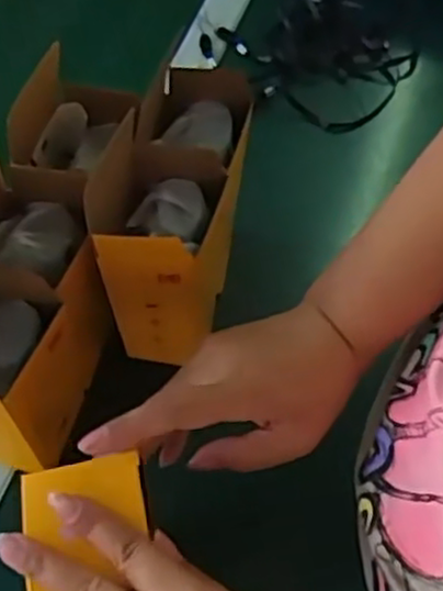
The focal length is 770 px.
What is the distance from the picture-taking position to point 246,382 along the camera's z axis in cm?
40.1

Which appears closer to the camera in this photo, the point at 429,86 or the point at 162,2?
the point at 429,86

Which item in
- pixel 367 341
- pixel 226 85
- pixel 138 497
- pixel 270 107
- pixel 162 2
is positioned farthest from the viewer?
pixel 162 2

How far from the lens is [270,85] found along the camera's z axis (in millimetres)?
723

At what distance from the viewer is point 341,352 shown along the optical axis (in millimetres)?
428

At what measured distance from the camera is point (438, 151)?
0.42 m

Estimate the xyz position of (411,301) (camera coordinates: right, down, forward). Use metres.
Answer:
(0.106, 0.003, 0.431)

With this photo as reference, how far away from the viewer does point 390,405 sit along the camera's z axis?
43.0cm

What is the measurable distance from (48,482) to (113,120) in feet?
0.75

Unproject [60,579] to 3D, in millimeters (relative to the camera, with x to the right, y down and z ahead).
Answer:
(-73, 129, 368)

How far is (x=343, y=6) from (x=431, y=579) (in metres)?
0.59

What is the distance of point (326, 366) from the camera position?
1.385 ft

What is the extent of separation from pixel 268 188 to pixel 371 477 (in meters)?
0.46

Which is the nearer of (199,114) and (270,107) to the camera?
(199,114)

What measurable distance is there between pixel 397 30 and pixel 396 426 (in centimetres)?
49.5

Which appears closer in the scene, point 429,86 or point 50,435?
point 50,435

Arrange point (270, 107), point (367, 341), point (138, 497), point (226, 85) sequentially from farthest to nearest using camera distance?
point (270, 107), point (226, 85), point (367, 341), point (138, 497)

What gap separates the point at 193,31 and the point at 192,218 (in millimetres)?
361

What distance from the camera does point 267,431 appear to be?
419 millimetres

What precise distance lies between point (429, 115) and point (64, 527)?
604 mm

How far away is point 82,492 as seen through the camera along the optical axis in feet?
1.28

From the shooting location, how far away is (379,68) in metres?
0.76

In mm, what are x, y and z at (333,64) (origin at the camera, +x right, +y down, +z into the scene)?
(112, -230, 755)
